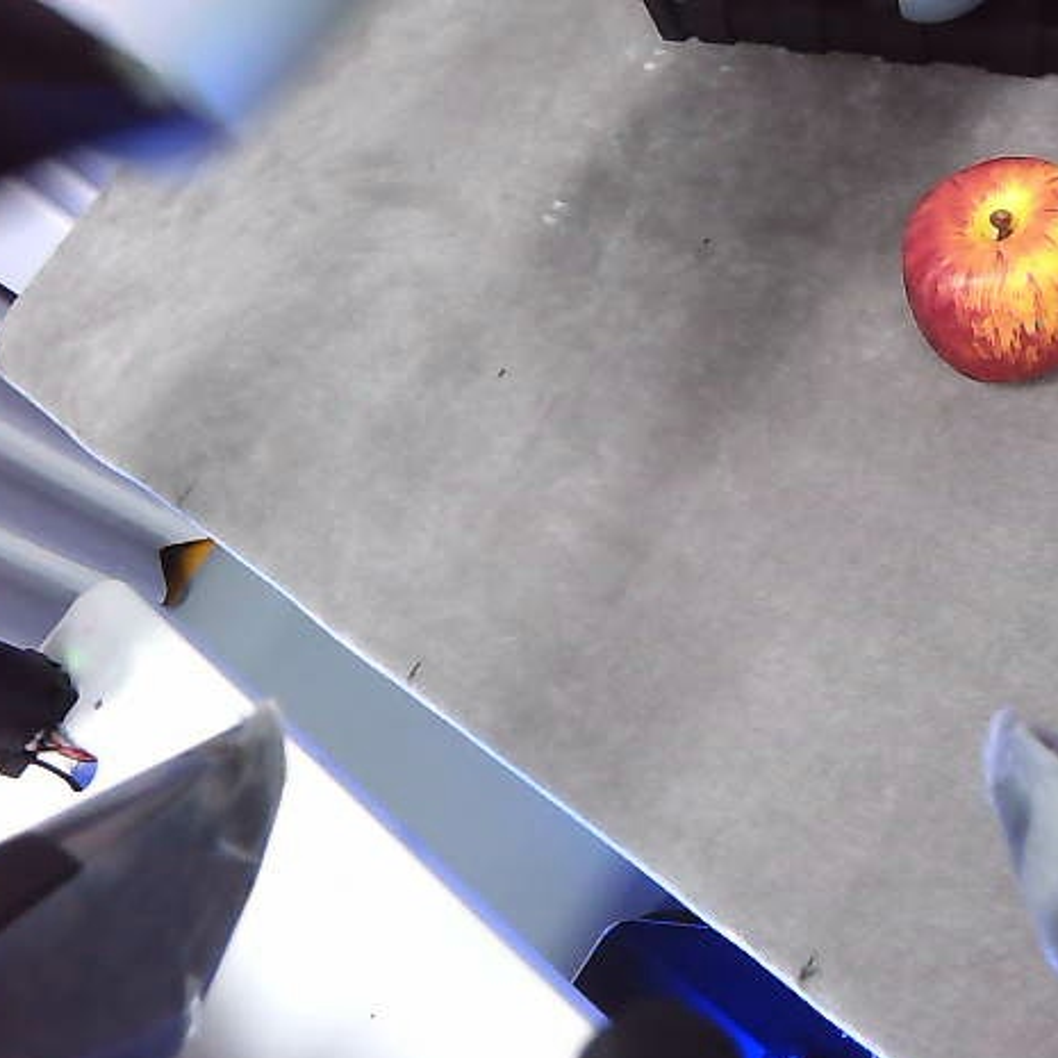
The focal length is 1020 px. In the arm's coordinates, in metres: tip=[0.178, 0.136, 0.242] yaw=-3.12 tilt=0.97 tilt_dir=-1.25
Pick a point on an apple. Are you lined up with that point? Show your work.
Apple: at (1006, 244)
Spot straight below the gripper: (933, 987)
Offset right in the image: about 0.067 m
Offset up in the image: about 0.220 m
Image right, in the arm's axes = (cos(yaw), sin(yaw)) = (cos(-3.12), sin(-3.12)) = (-1.000, -0.022)
Image up, in the arm's axes = (-sin(yaw), cos(yaw)) = (0.022, -1.000)
Move = offset right * image right + offset up * image up = 0.067 * (-1.000, -0.022) + 0.220 * (0.022, -1.000) = (-0.062, -0.221) m
Target = tip + move = (0.178, 0.136) + (-0.062, -0.221) = (0.116, -0.085) m
Distance to move = sqrt((-0.062)^2 + (-0.221)^2) = 0.230 m
Lined up (within 0.02 m)? 0.230 >= 0.02, so no
